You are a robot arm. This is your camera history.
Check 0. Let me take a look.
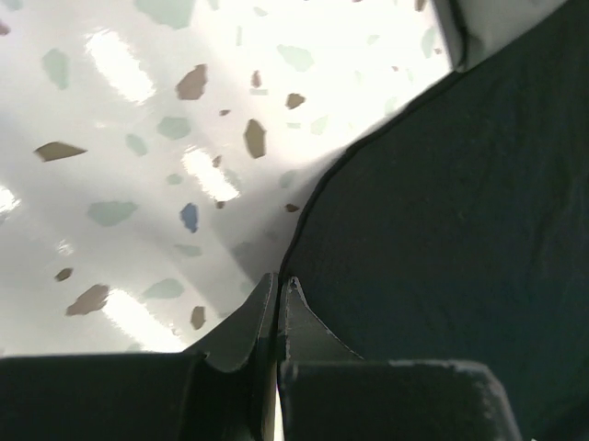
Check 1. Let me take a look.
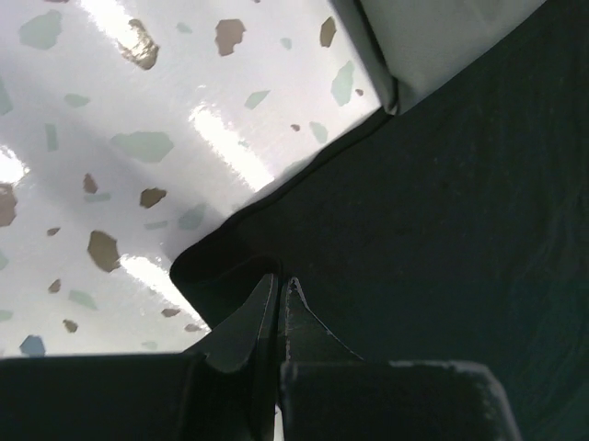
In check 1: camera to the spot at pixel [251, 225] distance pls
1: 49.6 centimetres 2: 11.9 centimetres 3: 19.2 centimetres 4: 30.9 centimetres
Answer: 3
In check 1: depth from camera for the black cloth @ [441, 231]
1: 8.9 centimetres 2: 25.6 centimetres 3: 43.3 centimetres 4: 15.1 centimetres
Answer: 2
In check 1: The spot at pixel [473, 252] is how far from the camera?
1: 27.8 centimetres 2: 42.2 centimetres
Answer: 1
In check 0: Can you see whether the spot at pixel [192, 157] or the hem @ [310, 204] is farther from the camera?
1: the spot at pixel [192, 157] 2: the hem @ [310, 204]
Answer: 2
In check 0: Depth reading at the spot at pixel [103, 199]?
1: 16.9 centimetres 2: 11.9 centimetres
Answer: 1
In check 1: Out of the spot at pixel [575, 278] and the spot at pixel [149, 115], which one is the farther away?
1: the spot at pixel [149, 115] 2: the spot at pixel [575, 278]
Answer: 2
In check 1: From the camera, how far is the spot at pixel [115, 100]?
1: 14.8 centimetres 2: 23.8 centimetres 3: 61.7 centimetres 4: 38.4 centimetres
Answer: 1
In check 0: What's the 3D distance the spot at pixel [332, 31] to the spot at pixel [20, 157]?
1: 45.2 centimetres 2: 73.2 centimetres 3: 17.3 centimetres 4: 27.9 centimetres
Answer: 3
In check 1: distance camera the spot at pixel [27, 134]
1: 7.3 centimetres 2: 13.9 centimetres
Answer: 2
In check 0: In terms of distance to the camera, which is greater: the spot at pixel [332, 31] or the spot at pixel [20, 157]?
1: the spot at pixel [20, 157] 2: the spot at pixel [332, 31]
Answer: 2
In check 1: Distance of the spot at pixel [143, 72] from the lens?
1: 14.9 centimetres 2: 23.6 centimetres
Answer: 1
